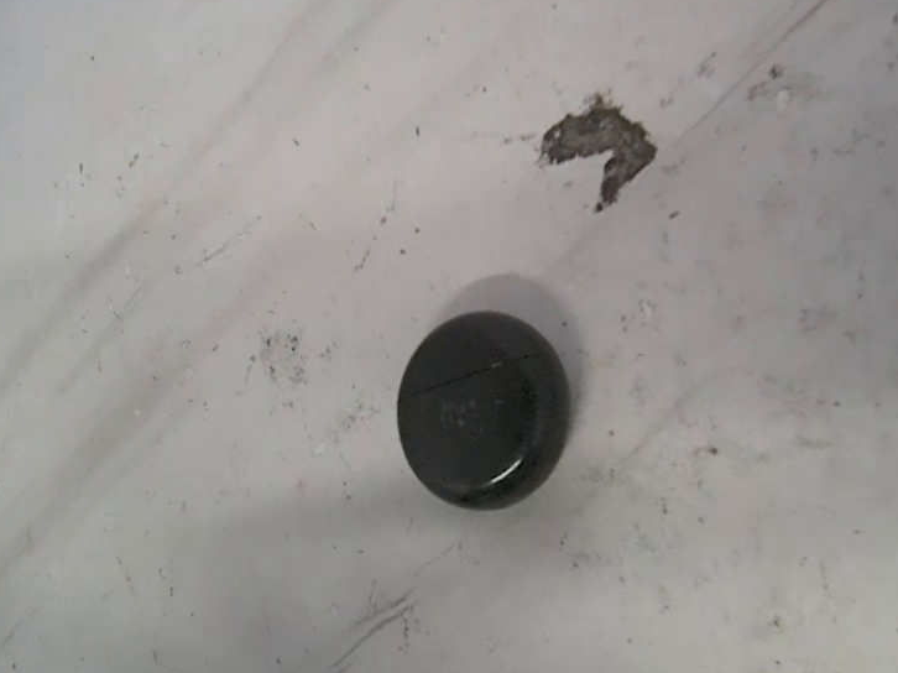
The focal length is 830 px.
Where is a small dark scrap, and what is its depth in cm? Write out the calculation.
Pixel: (593, 135)
Opposite edges: (564, 116), (629, 180)
Size in the image = sqrt((629 - 564)^2 + (180 - 116)^2) = 91 px
Real size: about 2.5 cm
Depth = focal length * real size / size in the image = 830 * 2.5 / 91 = 22.8 cm
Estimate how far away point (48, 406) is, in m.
0.359
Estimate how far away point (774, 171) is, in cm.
19.5
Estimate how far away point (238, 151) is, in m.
0.297
